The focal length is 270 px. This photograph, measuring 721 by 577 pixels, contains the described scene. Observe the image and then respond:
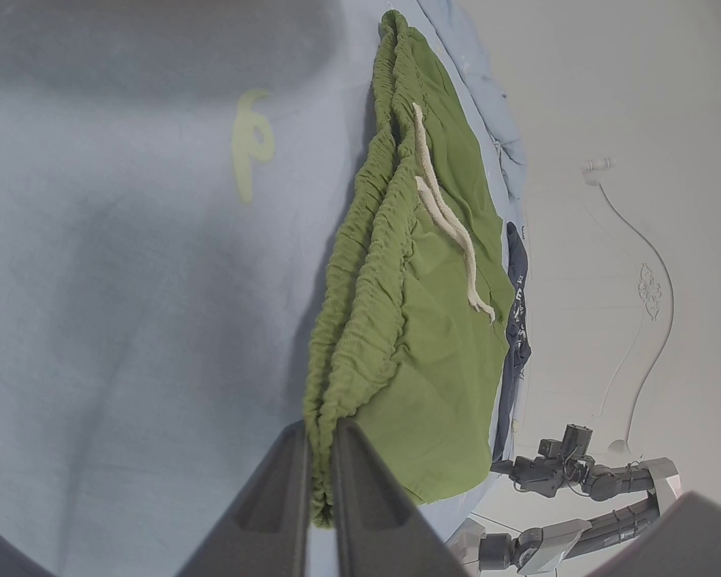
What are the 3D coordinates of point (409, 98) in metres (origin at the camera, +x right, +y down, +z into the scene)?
(0.037, -0.129, 0.160)

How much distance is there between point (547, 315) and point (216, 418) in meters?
1.225

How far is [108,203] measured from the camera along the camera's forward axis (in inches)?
2.17

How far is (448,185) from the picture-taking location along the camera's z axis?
0.694 feet

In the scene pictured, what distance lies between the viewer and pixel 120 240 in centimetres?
5.9

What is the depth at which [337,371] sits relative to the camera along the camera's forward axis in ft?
0.309

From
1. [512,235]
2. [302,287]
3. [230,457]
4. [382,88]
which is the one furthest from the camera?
[512,235]

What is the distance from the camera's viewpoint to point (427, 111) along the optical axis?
0.184 metres

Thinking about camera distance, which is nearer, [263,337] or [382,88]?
[263,337]

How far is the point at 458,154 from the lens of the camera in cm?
21.5

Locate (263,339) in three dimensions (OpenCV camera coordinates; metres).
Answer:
(-0.038, 0.021, 0.100)

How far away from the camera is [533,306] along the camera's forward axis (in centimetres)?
103.8

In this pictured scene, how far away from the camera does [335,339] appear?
103 mm

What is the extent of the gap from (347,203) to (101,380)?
0.139 meters

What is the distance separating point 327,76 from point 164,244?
0.144 metres

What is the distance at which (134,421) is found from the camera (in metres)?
0.059

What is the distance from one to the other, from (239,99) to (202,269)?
7.6 cm

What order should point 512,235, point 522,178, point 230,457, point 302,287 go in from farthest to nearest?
1. point 522,178
2. point 512,235
3. point 302,287
4. point 230,457

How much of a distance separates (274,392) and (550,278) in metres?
1.270

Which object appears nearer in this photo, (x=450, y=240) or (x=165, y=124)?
(x=165, y=124)

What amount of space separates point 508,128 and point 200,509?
1.057 metres

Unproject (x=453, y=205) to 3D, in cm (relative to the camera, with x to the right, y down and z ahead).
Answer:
(8.1, -7.1, 22.1)

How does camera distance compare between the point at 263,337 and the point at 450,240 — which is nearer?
the point at 263,337
